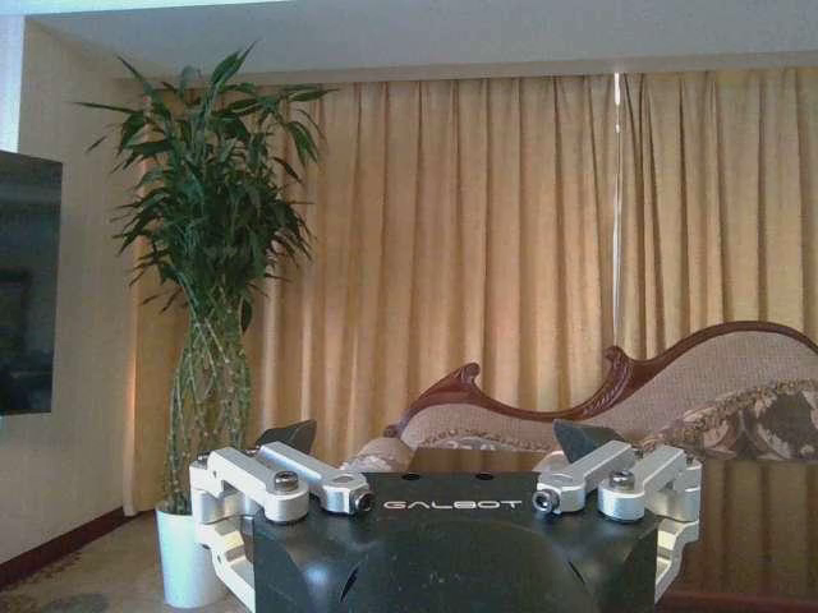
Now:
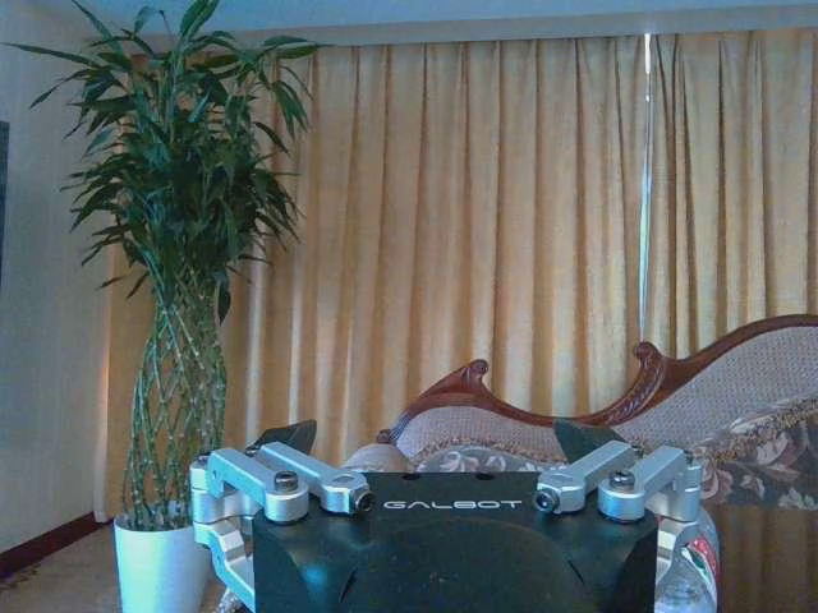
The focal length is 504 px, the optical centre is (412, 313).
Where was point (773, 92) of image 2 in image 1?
[727, 124]
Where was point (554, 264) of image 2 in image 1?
[537, 278]
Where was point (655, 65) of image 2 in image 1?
[623, 100]
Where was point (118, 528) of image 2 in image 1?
[160, 512]
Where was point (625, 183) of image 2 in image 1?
[599, 205]
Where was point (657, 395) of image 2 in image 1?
[625, 391]
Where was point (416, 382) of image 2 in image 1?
[415, 383]
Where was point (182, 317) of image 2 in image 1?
[213, 329]
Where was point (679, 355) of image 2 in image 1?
[648, 356]
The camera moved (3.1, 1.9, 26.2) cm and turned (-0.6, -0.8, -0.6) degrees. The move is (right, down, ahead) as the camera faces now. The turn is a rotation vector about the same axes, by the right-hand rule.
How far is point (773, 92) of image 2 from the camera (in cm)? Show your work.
In image 1: (727, 124)
Lens distortion: small
Corrected for the turn = (727, 124) rotated by (0.6, 0.8, 0.6) degrees = (740, 120)
Disparity in x = 740 - 773 = -33 px
Pixels from centre = 740 - 412 = 328 px
Depth = (focal length * move right - pixels from centre * move ahead) / disparity = (504 * 3.1 - 328 * 26.2) / (-33) = (1562.4 - 8593.6) / (-33) = -7031.2 / (-33) = 213.1 cm
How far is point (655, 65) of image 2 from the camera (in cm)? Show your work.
In image 1: (623, 100)
Lens distortion: small
Corrected for the turn = (623, 100) rotated by (0.6, 0.8, 0.6) degrees = (635, 95)
Disparity in y = 95 - 65 = 30 px
Pixels from centre = 95 - 313 = -218 px
Depth = (focal length * move down - pixels from centre * move ahead) / disparity = (504 * 1.9 - (-218) * 26.2) / 30 = (957.6 - (-5711.6)) / 30 = 6669.2 / 30 = 222.3 cm
